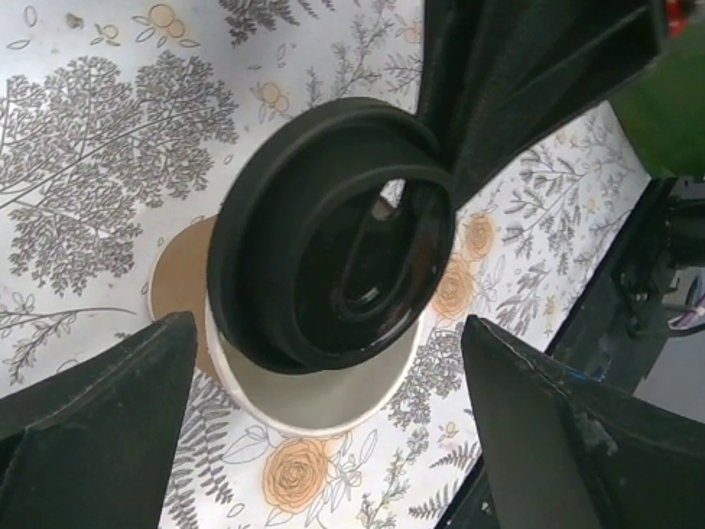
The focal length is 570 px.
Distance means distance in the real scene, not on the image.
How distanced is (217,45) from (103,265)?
0.11m

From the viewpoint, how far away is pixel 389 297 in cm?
17.8

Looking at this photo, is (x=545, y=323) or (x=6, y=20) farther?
(x=545, y=323)

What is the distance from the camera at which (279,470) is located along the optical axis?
0.944ft

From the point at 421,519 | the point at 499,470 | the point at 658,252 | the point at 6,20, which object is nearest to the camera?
the point at 499,470

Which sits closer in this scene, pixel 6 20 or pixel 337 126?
pixel 337 126

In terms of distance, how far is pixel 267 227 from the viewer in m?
0.14

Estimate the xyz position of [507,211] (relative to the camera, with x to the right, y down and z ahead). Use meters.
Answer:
(0.107, -0.036, 0.393)

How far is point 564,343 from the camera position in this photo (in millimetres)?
450

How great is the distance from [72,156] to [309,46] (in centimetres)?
13.1

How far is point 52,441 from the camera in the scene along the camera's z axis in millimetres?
74

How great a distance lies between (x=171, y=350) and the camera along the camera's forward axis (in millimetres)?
126

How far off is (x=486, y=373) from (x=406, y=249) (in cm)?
5.7

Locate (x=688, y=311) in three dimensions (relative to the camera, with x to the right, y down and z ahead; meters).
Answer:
(0.334, 0.047, 0.570)

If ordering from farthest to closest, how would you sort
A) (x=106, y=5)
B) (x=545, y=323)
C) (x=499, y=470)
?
1. (x=545, y=323)
2. (x=106, y=5)
3. (x=499, y=470)

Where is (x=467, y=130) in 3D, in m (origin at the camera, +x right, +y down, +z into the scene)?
(0.034, -0.039, 0.168)

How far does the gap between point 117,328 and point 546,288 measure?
1.012 ft

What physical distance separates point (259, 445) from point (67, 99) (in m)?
0.18

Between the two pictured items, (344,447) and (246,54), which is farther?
(344,447)

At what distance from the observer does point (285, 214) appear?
0.14 meters

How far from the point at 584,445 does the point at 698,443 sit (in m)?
0.01

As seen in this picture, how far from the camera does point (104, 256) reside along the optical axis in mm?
231

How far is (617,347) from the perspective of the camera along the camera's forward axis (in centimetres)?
49.5
